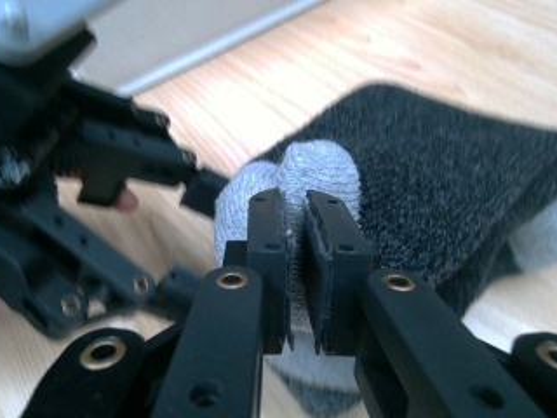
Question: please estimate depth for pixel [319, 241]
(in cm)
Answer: 8.6 cm.

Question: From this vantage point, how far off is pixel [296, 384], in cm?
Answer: 14.1 cm.

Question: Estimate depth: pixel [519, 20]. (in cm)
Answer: 31.8 cm.

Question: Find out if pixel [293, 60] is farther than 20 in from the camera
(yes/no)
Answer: No.

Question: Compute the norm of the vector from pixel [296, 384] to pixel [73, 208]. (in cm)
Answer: 17.7 cm.

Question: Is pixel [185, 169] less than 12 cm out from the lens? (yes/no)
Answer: No.

